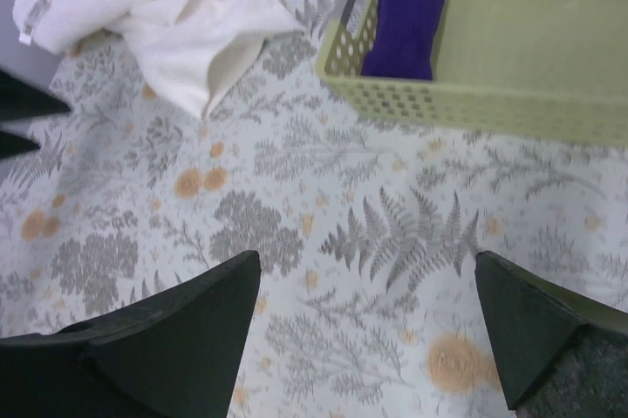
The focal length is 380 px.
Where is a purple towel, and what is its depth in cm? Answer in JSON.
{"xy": [397, 58], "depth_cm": 33.5}
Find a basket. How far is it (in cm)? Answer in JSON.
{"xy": [549, 76], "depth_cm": 34.5}
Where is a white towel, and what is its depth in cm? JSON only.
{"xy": [200, 47], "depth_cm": 42.5}
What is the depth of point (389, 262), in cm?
35.2
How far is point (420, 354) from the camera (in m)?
0.321
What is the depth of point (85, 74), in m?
0.598
